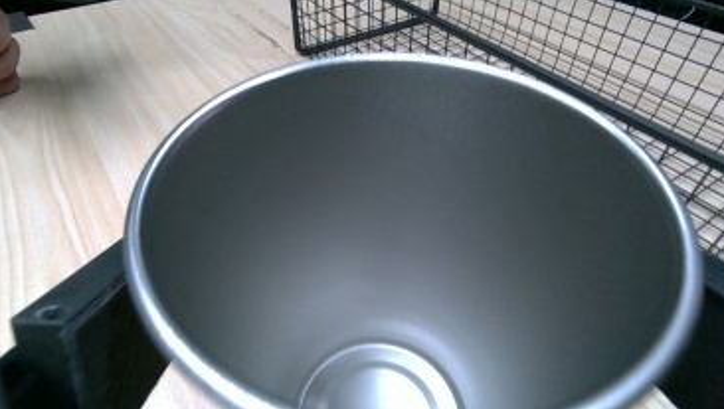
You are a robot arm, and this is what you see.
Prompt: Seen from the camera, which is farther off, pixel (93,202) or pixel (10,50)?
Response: Pixel (10,50), it's more distant.

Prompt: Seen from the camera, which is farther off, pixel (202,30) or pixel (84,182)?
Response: Pixel (202,30), it's more distant.

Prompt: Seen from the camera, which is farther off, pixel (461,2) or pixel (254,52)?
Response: Pixel (461,2), it's more distant.

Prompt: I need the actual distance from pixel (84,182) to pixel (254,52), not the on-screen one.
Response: About 176 millimetres, straight-line.

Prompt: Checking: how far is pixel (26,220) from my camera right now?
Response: It's roughly 213 millimetres from the lens.

